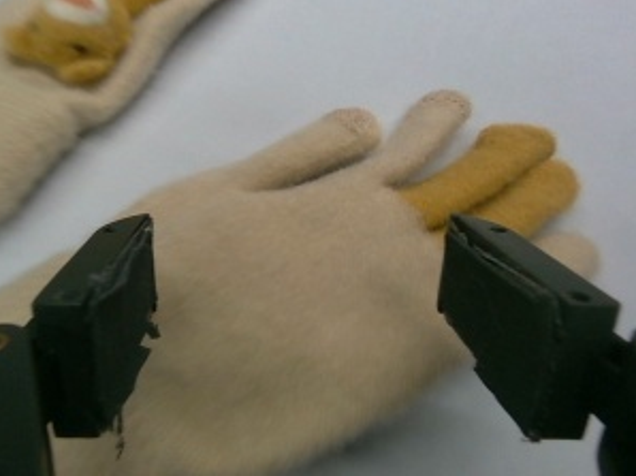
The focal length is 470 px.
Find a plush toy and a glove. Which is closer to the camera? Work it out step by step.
Plush toy: pixel (73, 37), depth ≈ 16.8 cm
Glove: pixel (308, 342), depth ≈ 12.6 cm
Comparison: 12.6 < 16.8
Answer: glove
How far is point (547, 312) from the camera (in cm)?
6.6
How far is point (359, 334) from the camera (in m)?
0.125
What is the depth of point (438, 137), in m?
0.163
